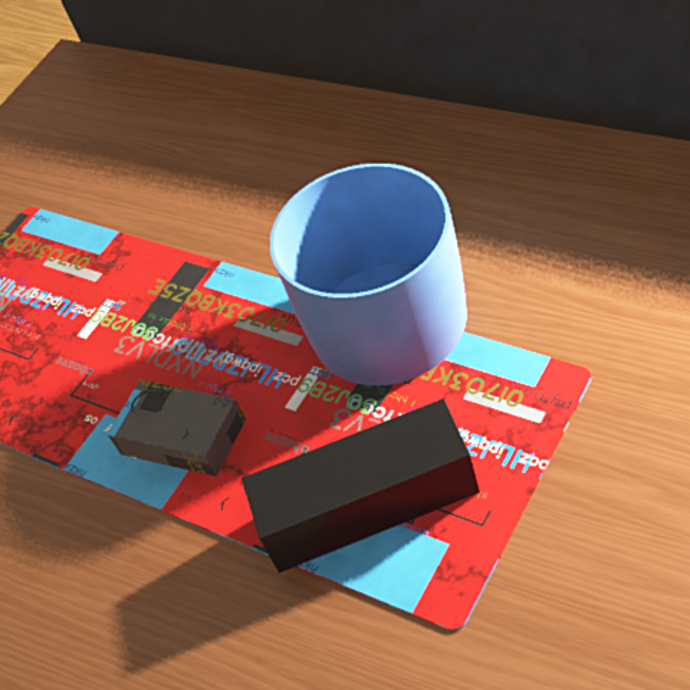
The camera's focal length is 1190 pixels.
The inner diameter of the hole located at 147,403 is 31 mm.
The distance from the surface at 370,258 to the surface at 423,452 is 265 mm.
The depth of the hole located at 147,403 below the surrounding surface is 4 mm.
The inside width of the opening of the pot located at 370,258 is 148 mm.
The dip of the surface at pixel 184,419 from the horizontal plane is 0°.
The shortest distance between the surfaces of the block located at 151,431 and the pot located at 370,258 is 83 mm.
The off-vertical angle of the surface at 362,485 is 90°.
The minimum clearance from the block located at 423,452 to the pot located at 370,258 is 71 mm.
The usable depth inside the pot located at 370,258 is 122 mm.
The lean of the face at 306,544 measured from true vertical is 0°.
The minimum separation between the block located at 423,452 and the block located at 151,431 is 60 mm.
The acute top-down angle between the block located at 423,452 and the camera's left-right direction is 17°.
